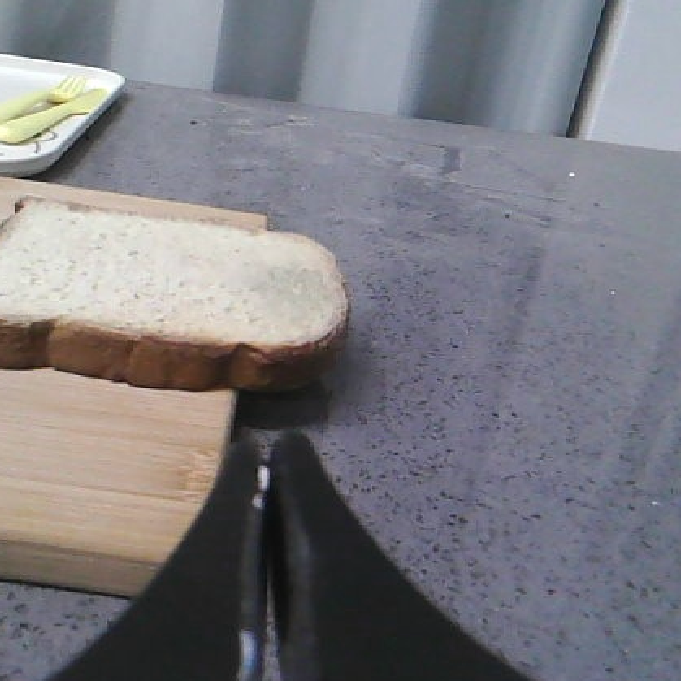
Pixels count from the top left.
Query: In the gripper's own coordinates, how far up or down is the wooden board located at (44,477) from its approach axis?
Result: 5 centimetres down.
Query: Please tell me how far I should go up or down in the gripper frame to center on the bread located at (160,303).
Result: 3 centimetres down.
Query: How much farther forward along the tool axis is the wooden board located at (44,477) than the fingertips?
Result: 8 centimetres.
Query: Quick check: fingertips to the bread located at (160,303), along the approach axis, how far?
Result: 16 centimetres.
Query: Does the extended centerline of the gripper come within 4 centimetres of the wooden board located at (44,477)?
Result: No.
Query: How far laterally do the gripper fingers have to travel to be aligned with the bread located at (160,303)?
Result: 4 centimetres left.
